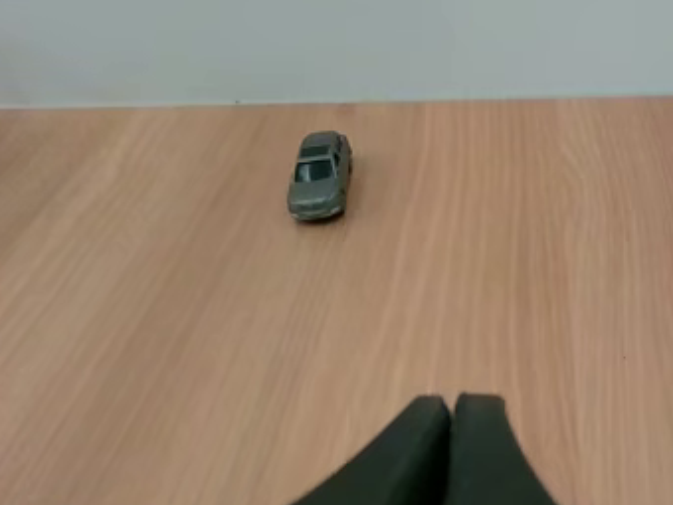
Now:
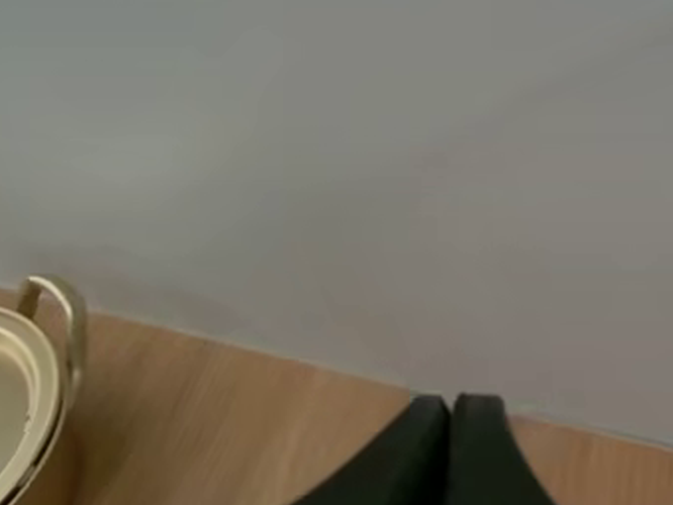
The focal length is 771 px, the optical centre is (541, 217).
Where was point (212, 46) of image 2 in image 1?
out of view
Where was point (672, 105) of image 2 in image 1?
out of view
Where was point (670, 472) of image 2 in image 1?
[498, 111]
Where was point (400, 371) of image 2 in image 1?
[226, 82]
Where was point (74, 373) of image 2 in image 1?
out of view
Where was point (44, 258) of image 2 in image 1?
out of view
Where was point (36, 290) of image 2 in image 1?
out of view
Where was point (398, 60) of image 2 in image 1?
out of view
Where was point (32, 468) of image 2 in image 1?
out of view
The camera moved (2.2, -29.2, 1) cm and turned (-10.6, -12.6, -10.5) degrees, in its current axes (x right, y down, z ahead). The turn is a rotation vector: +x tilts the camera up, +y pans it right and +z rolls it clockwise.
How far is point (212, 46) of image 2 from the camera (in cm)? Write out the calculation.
In image 1: out of view, so can't triangulate
Estimated depth ≈ 31.2 cm
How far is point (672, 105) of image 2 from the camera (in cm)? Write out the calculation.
In image 1: out of view, so can't triangulate
Estimated depth ≈ 27.3 cm
